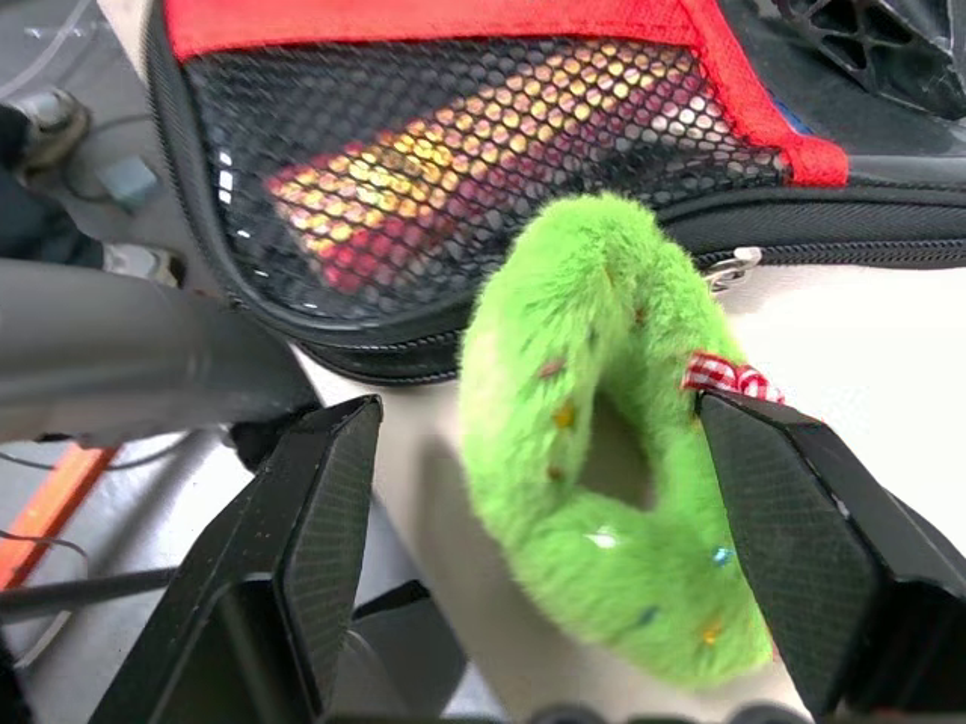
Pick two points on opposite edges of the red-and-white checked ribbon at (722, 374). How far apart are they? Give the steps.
Real size ≈ 1.5 cm
Opposite edges: (686, 369), (768, 381)
Apparent size = √((768 - 686)² + (381 - 369)²) = 83 px
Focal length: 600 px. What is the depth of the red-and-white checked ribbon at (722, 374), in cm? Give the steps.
Distance from the camera = focal length · real size / apparent size = 600 · 1.5 / 83 = 10.8 cm
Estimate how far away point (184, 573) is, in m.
0.063
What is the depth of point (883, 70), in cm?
14.1
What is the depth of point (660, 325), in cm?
10.6
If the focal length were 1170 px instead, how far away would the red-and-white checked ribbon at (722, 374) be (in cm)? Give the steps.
Distance from the camera = focal length · real size / apparent size = 1170 · 1.5 / 83 = 21.1 cm
